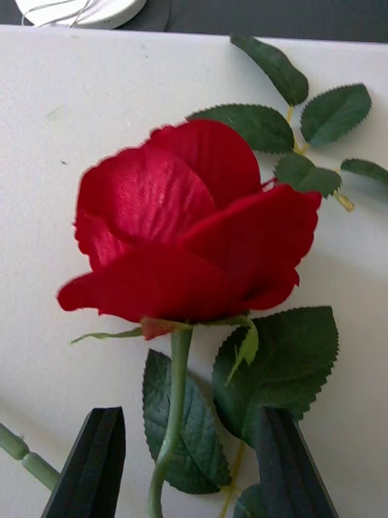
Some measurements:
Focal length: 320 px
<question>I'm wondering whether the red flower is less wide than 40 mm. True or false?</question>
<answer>False.</answer>
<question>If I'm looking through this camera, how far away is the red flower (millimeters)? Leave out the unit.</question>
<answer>88</answer>
